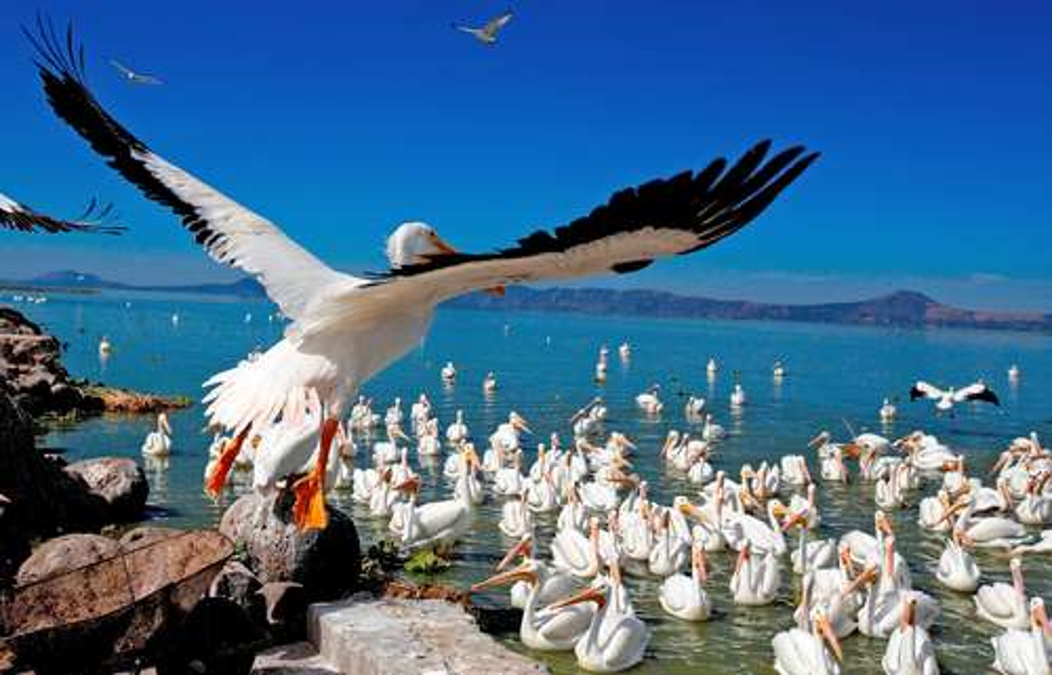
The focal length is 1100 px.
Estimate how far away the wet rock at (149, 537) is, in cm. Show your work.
Edge pixels: (120, 547), (178, 528)
Actual span ≈ 33.7 cm
Span in the image = √((178 − 120)² + (547 − 528)²) = 61 px
Depth = focal length × actual span ÷ span in the image = 1100 × 33.7 ÷ 61 = 607.7 cm
